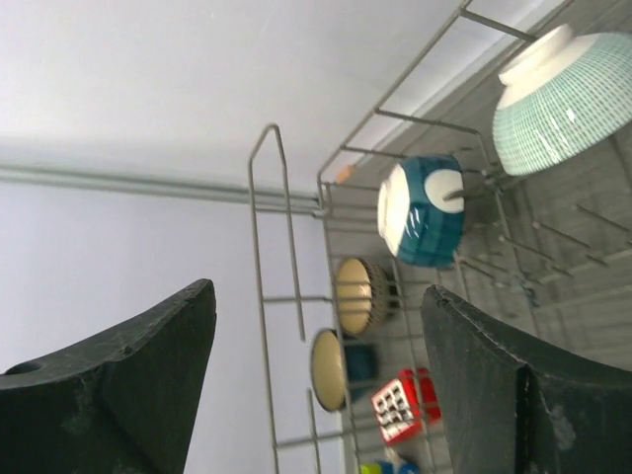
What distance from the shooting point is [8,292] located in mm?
653

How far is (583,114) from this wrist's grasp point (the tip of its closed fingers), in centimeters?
19.5

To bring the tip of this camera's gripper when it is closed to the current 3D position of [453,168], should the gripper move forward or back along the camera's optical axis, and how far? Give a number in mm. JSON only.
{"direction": "forward", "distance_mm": 236}

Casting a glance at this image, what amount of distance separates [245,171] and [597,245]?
57.5cm

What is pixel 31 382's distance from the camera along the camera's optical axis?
0.207 ft

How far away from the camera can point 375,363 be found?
2.096ft

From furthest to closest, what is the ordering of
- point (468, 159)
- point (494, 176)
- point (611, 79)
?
point (468, 159) → point (494, 176) → point (611, 79)

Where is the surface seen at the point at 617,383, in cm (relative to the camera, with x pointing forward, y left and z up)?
(6.1, -4.4, -2.2)

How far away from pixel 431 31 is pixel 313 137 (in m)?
0.258

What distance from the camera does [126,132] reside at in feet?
2.052

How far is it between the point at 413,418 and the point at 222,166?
0.505m

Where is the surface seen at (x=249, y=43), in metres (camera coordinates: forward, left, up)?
(0.466, 0.072, 0.210)

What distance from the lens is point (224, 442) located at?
723mm

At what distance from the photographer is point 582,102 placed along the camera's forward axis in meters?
0.236

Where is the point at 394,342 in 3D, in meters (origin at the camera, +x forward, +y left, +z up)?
(0.603, -0.112, -0.150)

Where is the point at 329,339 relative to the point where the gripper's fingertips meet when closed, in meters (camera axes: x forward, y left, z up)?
(0.511, -0.020, -0.138)

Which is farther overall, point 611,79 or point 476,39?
point 476,39

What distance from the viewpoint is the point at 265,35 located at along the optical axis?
1.490 ft

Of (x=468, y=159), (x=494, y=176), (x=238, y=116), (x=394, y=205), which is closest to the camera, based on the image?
(x=394, y=205)

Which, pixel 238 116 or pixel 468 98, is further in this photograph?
pixel 238 116

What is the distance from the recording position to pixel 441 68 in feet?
1.674

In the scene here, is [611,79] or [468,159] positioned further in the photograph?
[468,159]

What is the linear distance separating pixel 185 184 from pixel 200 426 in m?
0.424

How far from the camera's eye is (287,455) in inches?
30.10

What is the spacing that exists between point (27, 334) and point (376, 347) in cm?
52.9

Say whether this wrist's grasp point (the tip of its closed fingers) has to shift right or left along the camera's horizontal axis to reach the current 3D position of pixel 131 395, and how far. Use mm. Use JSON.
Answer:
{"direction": "left", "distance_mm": 37}

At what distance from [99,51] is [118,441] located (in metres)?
0.496
